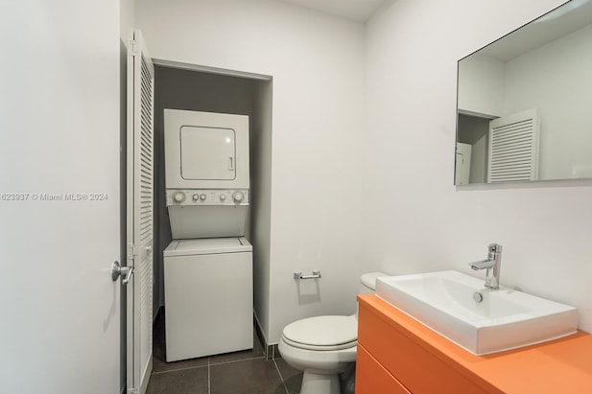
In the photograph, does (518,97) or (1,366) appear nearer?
(1,366)

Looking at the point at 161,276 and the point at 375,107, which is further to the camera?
the point at 161,276

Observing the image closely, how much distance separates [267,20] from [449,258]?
1941 mm

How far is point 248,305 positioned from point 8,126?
1.85 m

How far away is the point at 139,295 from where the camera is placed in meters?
1.40

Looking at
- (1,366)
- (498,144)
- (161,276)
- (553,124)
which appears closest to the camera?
(1,366)

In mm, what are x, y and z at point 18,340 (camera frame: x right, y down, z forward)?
(-527, 274, 491)

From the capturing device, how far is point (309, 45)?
1.99m

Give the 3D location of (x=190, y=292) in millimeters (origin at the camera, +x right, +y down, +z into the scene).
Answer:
(-769, 698, 1901)

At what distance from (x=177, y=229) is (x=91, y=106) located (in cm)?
155

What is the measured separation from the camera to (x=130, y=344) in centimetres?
138

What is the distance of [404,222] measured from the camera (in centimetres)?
169

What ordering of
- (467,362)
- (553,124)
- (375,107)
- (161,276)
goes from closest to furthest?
1. (467,362)
2. (553,124)
3. (375,107)
4. (161,276)

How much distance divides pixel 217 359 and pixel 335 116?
206 cm

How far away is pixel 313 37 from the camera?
78.5 inches

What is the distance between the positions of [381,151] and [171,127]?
5.23ft

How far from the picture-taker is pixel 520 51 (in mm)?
1096

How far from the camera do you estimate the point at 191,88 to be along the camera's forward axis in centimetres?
273

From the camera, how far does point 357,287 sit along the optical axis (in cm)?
218

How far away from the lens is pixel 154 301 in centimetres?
250

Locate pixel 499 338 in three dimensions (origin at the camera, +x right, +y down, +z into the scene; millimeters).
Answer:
(581, 406, 762)

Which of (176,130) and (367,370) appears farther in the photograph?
(176,130)

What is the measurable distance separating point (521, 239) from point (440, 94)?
827mm
